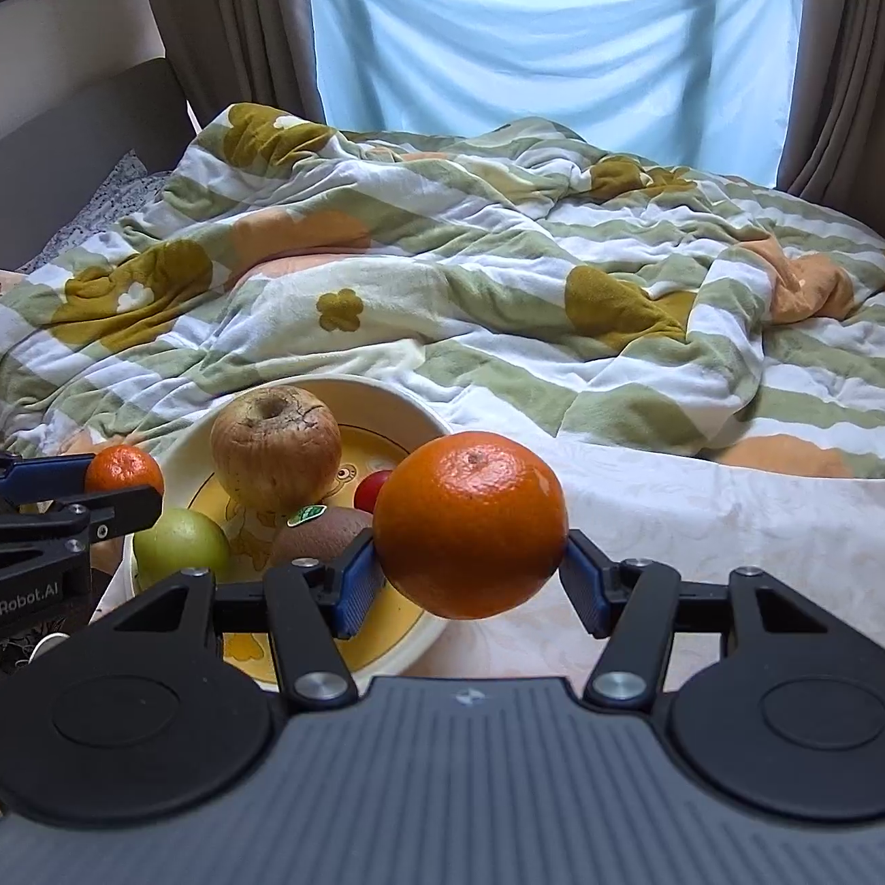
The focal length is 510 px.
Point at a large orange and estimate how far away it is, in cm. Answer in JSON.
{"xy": [470, 517], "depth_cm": 12.0}
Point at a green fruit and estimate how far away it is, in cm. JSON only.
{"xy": [183, 539], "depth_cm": 20.8}
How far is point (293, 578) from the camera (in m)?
0.09
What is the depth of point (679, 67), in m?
0.97
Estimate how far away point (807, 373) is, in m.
0.58
